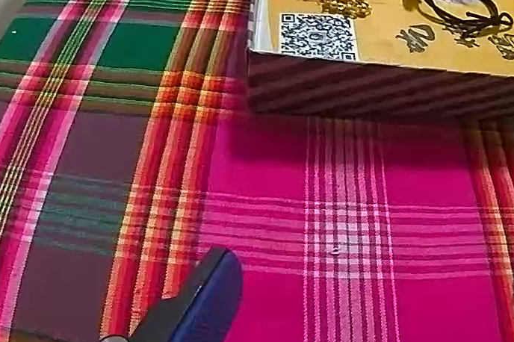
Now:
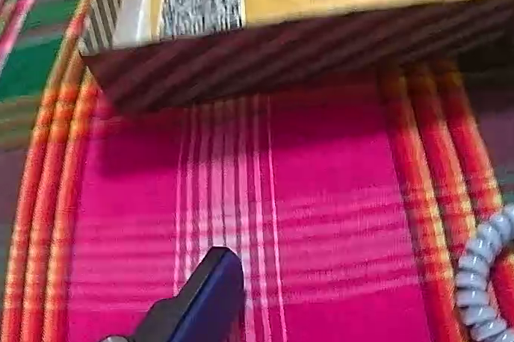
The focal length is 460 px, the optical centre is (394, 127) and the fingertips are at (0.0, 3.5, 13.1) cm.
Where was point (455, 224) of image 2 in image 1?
out of view
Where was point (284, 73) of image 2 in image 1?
[394, 107]
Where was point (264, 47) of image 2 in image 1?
[385, 84]
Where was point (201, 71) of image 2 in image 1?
[340, 91]
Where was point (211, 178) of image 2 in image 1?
[335, 176]
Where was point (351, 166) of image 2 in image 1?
[443, 185]
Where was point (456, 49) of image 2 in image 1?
out of view
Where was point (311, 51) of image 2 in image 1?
[417, 95]
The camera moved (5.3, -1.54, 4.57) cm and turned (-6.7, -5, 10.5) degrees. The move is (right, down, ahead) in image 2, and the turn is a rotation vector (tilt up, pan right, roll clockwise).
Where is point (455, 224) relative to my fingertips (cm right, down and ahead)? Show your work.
Match in image 1: out of view, so can't triangulate
Depth by eye ~ 13.5 cm
Right of the camera = (x - centre x) * depth / focal length = (455 - 394) * 13.5 / 460 = 1.8 cm
Down from the camera = (y - centre y) * depth / focal length = (224 - 127) * 13.5 / 460 = 2.8 cm
Offset = (right, down, depth) - fingertips = (1.8, 2.8, 13.5) - (0.0, 3.5, 13.1) = (1.8, -0.7, 0.4) cm
If I closed now, would that point be between the fingertips? maybe
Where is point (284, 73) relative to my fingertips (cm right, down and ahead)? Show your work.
Match in image 1: (394, 107)
Lens distortion: small
With the camera's turn undone = (394, 107) rotated by (6.7, 5, -10.5) degrees = (426, 49)
Parallax in x = 426 - 284 = 142 px
Pixels from centre = 426 - 394 = 32 px
Depth = (focal length * move right - pixels from centre * move ahead) / parallax = (460 * 5.3 - 32 * 4.57) / 142 = (2438 - 146.24) / 142 = 2291.76 / 142 = 16.1 cm
Right of the camera = (x - centre x) * depth / focal length = (284 - 394) * 16.1 / 460 = -3.9 cm
Down from the camera = (y - centre y) * depth / focal length = (73 - 127) * 16.1 / 460 = -1.9 cm
Offset = (right, down, depth) - fingertips = (-3.9, -1.9, 16.1) - (0.0, 3.5, 13.1) = (-3.9, -5.4, 3.0) cm
If I closed now, would that point be between the fingertips? no
